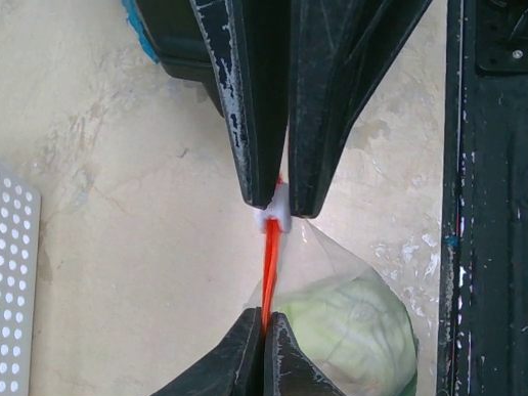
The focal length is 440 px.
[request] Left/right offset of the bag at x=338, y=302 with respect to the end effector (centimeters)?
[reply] right: 3.5
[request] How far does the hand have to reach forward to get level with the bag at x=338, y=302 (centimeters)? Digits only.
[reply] 6.2
